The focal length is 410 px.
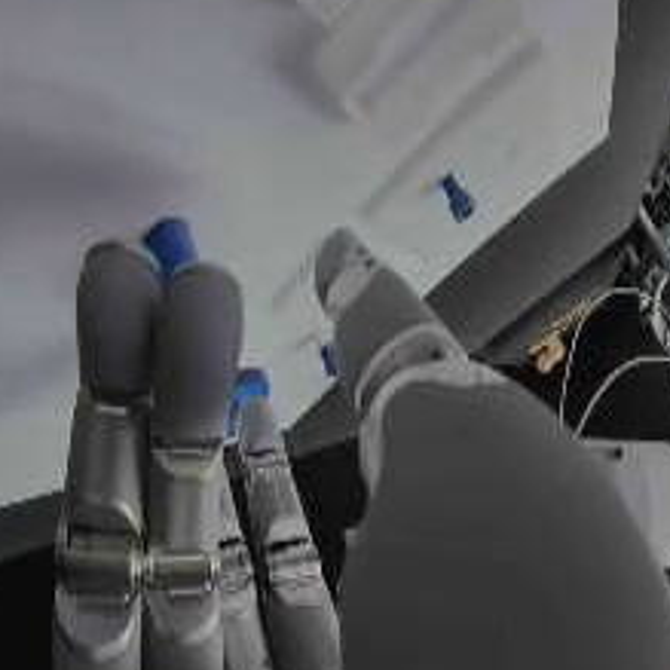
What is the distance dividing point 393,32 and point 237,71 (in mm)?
55

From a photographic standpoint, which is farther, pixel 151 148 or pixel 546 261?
pixel 546 261

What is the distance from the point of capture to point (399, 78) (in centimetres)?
15.4

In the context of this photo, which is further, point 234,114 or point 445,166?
point 445,166

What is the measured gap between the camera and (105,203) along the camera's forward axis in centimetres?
12.5

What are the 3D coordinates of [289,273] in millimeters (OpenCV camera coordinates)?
(-24, -27, 224)

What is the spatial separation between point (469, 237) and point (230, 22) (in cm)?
24.5

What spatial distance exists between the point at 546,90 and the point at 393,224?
0.106 m

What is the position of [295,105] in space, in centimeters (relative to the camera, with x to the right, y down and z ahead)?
(-1.4, -6.6, 14.2)

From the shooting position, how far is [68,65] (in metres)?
0.089

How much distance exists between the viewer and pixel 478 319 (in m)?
0.575

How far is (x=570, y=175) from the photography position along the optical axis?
0.320 meters

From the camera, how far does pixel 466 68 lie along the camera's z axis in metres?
0.165

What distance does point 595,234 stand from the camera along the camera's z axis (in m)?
0.517

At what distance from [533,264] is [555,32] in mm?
359

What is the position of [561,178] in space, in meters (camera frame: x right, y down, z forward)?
(0.186, -0.114, 0.315)

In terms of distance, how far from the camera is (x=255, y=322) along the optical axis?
0.242 meters

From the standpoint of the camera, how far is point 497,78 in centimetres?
17.7

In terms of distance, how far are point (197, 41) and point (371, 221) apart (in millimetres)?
133

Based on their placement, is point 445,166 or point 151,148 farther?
point 445,166

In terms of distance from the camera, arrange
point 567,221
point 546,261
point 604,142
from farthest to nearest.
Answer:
point 546,261 → point 567,221 → point 604,142

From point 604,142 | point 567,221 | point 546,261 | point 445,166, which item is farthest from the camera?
point 546,261
